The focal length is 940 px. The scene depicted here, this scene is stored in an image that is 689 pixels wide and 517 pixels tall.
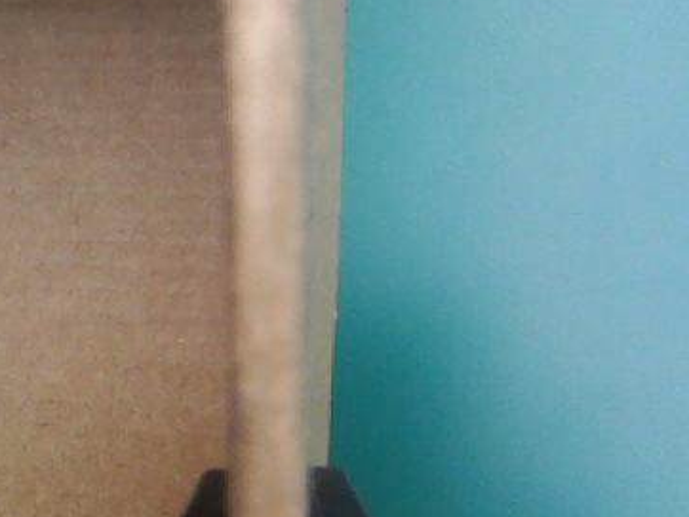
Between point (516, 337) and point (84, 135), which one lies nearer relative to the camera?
point (84, 135)

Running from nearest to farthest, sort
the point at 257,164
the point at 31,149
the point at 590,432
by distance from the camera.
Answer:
the point at 257,164
the point at 31,149
the point at 590,432

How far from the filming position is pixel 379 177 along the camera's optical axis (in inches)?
11.20

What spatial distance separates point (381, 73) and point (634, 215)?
86 mm

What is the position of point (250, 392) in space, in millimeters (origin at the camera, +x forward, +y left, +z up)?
(66, 7, -10)

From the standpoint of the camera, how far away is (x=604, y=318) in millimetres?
261

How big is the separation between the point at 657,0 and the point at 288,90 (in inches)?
9.60

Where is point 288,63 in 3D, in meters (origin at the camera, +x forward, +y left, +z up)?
(0.063, 0.004, 0.013)

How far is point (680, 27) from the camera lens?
0.277m

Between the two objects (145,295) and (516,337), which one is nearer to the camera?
(145,295)

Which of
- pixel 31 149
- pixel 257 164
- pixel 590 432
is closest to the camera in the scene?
pixel 257 164

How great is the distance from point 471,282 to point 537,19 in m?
0.081

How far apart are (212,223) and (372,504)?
0.133 m

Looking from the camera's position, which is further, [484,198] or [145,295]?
[484,198]

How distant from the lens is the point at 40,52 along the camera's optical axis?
149 mm

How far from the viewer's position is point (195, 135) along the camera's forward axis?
0.152m

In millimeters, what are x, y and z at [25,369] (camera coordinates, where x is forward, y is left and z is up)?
(154, 53, -19)

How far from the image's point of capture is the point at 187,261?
15.4 cm

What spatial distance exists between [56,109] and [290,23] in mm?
98

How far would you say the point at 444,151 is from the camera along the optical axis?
11.11 inches

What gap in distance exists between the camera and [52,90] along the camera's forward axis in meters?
0.150

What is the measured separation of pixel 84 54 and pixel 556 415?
0.163 meters

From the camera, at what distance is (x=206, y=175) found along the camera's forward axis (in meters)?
0.153
